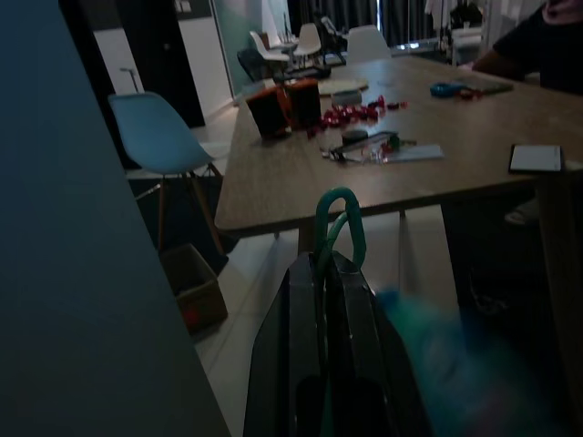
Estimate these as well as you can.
The spot at pixel (417, 179) lies at roughly 48.2 cm from the camera.
From the lens, the spot at pixel (509, 139) is about 55.4 cm away.
When the spot at pixel (454, 69) and the spot at pixel (103, 233) are compared by camera distance, the farther is the spot at pixel (454, 69).
Seen from the camera, the spot at pixel (184, 338) lies at a depth of 51.8 cm.
The straight-line distance between the spot at pixel (417, 179) and the spot at pixel (454, 69) is 78.3 cm.
Seen from the camera, the spot at pixel (268, 226) lies at a depth of 45.0 cm.
